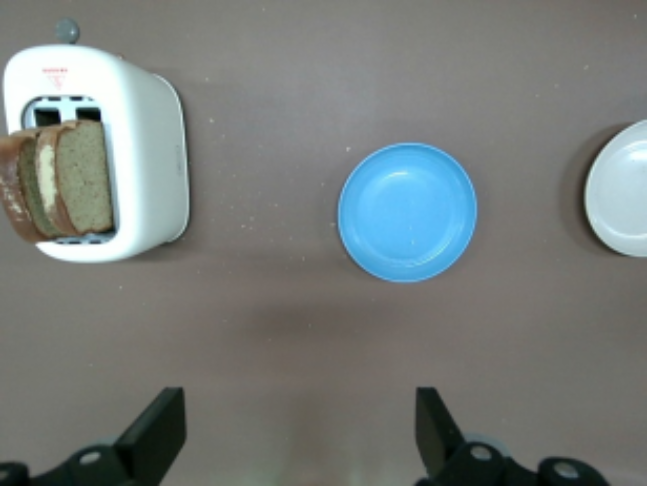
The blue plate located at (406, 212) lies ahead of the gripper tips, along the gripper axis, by 0.418 meters.
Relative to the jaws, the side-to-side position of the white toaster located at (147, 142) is 0.188 meters left.
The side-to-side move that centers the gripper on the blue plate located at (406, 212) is 0.126 meters right.
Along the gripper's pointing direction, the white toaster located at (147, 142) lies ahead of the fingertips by 0.277 meters.
